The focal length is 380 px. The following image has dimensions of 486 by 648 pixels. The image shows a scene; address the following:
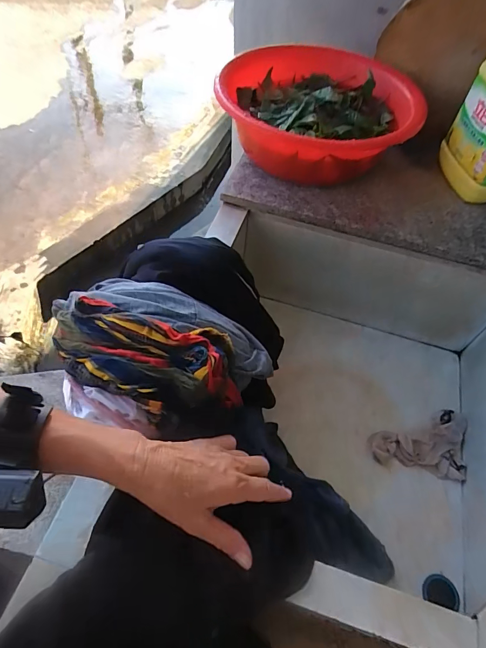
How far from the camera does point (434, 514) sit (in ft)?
1.80

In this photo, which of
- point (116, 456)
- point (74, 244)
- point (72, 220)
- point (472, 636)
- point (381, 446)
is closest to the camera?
point (116, 456)

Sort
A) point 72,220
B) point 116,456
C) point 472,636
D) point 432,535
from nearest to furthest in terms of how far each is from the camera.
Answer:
point 116,456, point 472,636, point 432,535, point 72,220

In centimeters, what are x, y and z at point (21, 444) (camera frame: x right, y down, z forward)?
(-16.4, 8.9, 28.3)

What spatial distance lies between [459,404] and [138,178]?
1.89 meters

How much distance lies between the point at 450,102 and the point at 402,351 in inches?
17.08

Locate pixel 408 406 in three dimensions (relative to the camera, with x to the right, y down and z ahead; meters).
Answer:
(0.282, 0.140, 0.649)

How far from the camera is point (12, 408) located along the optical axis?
290 millimetres

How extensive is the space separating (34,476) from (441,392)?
62.9cm

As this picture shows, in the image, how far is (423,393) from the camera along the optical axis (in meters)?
0.66

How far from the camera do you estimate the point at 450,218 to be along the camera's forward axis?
591 mm

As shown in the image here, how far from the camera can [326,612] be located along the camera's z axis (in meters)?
0.33

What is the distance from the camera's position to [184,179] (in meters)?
2.02

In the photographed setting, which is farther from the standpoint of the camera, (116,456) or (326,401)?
(326,401)

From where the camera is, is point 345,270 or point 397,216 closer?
point 397,216

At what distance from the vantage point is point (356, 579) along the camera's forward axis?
1.142 ft

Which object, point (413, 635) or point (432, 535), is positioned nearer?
point (413, 635)

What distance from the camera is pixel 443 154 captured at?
634mm

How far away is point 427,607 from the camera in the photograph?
339mm

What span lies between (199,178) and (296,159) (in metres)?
1.57

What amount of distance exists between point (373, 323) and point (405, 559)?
0.38 m

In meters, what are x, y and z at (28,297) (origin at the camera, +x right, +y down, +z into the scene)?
(-0.860, -0.107, 1.530)

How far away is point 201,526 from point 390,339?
1.732 ft
